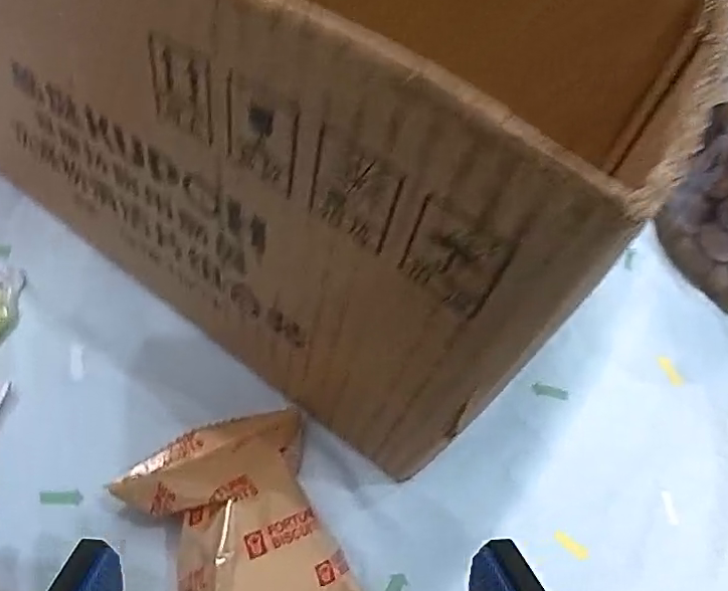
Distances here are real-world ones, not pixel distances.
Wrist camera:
the point at (x=360, y=110) to the point at (x=579, y=248) straight line:
1.6 inches.
farther object (the point at (x=673, y=426) | the point at (x=220, y=586)):
The point at (x=673, y=426).
the point at (x=634, y=114) observed depth:
8.3 inches.
nearer item, the point at (x=360, y=110) vs the point at (x=466, y=500):
The point at (x=360, y=110).
the point at (x=413, y=362) depth value:
5.6 inches.
the point at (x=579, y=248) depth from viewpoint:
3.6 inches.
